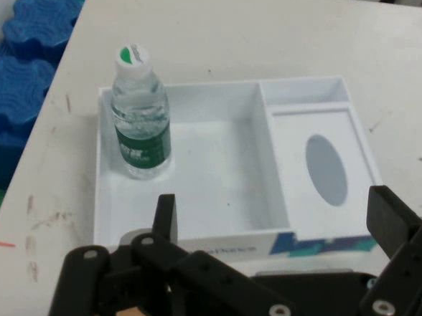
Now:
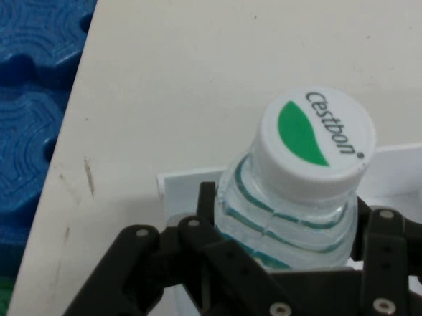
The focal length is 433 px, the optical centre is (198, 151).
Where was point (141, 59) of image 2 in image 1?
[105, 43]
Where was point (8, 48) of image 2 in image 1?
[25, 34]
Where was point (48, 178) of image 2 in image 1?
[45, 102]
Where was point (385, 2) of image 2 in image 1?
[260, 18]
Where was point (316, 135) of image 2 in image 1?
[136, 47]
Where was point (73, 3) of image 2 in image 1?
[68, 9]
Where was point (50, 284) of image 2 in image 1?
[42, 152]
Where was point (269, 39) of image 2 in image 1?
[184, 36]
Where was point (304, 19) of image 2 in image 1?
[208, 25]
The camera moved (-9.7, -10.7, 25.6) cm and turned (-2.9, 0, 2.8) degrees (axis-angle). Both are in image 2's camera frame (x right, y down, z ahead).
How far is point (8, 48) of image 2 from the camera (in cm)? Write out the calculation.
Same point in image 1: (25, 34)
Lens distortion: small
Without the rotation = (25, 34) rotated by (2.9, 0, -2.8) degrees = (16, 19)
Parallax in y = 19 - 48 = -29 px
Pixels from centre = 19 - 151 = -132 px
Depth = (focal length × move down - pixels from centre × move ahead) / parallax = (433 × (-10.7) - (-132) × 25.6) / (-29) = (-4633.1 - (-3379.2)) / (-29) = -1253.9 / (-29) = 43.2 cm
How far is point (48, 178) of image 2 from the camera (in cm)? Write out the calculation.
Same point in image 1: (45, 102)
Lens distortion: small
Without the rotation = (45, 102) rotated by (2.9, 0, -2.8) degrees = (41, 87)
Parallax in y = 87 - 178 = -91 px
Pixels from centre = 87 - 151 = -64 px
Depth = (focal length × move down - pixels from centre × move ahead) / parallax = (433 × (-10.7) - (-64) × 25.6) / (-91) = (-4633.1 - (-1638.4)) / (-91) = -2994.7 / (-91) = 32.9 cm
